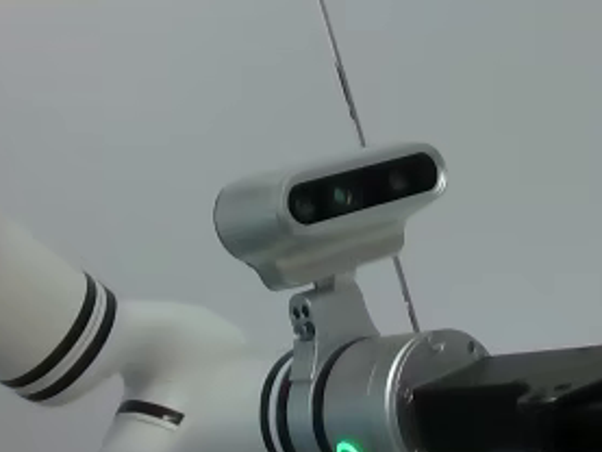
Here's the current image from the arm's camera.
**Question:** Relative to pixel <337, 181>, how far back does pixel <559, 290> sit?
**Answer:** 42.0 cm

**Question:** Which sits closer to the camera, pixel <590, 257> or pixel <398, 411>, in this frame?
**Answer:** pixel <398, 411>

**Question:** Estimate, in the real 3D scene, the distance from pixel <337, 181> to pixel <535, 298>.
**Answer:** 45.5 cm

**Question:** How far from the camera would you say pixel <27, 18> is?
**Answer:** 90.7 cm

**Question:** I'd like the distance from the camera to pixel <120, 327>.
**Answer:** 64.7 cm

